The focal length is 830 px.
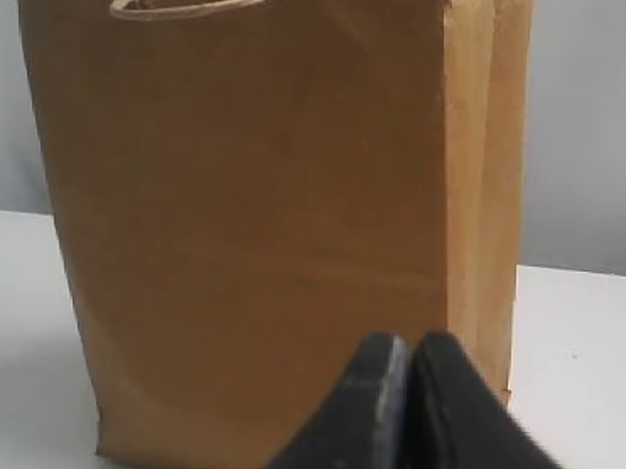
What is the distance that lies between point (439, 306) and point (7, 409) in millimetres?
320

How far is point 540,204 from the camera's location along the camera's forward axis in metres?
0.788

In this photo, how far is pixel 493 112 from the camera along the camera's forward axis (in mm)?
398

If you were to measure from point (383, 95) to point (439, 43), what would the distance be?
0.032 m

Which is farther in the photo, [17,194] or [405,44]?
[17,194]

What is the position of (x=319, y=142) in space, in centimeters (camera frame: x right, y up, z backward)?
(0.3, 4.0, -36.3)

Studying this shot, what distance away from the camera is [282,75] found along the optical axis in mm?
358

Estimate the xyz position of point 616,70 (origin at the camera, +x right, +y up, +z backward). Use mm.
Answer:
(271, 147, -719)

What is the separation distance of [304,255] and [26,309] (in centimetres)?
37.7

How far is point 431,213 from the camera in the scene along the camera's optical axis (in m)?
0.356

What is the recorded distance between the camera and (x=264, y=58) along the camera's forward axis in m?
0.358

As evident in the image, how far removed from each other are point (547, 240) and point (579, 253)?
0.033 meters

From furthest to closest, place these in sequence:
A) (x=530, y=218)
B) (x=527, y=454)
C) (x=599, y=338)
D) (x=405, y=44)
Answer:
1. (x=530, y=218)
2. (x=599, y=338)
3. (x=405, y=44)
4. (x=527, y=454)

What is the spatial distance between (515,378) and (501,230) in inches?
5.70

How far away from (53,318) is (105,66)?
0.331 metres

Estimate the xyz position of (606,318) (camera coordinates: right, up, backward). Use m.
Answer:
(0.225, -0.064, -0.623)

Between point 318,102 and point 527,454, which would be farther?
point 318,102

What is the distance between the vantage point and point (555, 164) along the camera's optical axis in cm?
76.8

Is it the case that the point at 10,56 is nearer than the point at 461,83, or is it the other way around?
the point at 461,83

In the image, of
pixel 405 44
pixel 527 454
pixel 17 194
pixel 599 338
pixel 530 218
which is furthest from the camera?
pixel 17 194

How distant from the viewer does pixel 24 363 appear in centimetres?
61.1

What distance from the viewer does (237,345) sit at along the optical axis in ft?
1.379

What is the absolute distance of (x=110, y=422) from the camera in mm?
475
